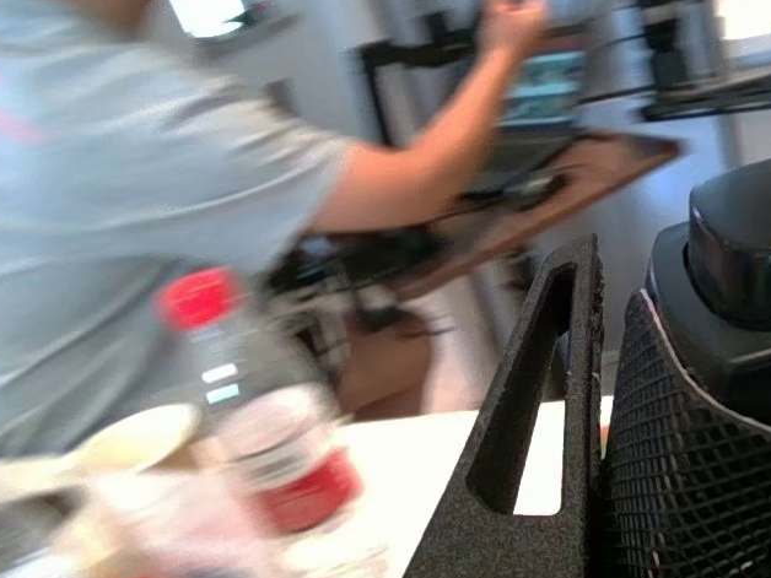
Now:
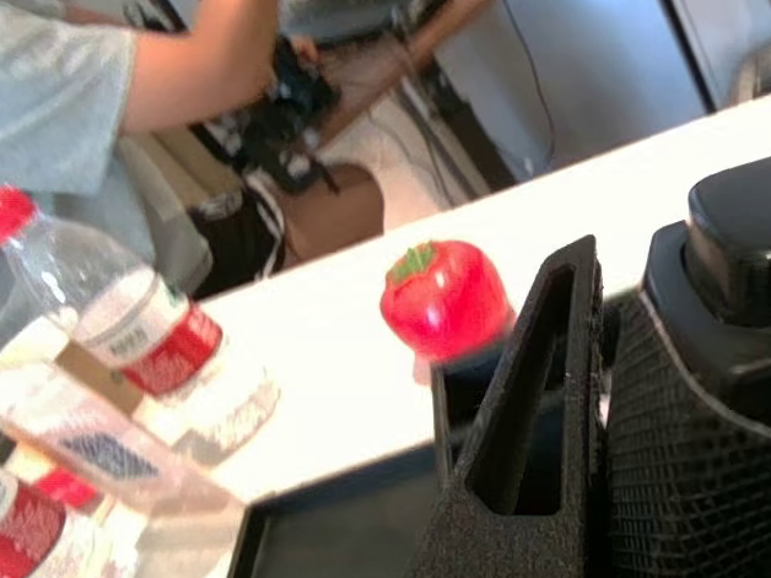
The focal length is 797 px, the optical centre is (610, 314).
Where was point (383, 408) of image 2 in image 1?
out of view
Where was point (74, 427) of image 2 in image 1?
[206, 557]
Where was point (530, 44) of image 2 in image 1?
[608, 241]
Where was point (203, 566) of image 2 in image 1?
out of view
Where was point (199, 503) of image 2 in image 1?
out of view
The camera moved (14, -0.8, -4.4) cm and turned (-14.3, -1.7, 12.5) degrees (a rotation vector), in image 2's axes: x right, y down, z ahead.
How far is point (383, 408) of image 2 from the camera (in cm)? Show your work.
In image 1: out of view, so can't triangulate
Depth by eye ≈ 51.2 cm
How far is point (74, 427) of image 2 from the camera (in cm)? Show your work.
In image 1: (206, 557)
Lens distortion: small
With the camera's turn undone = (206, 557) rotated by (14.3, 1.7, -12.5) degrees = (293, 423)
Disparity in x = 293 - 74 = 219 px
Pixels from centre = 293 - 610 = -317 px
Depth = (focal length * move right - pixels from centre * move ahead) / disparity = (797 * 14 - (-317) * (-4.4)) / 219 = (11158 - 1394.8) / 219 = 9763.2 / 219 = 44.6 cm
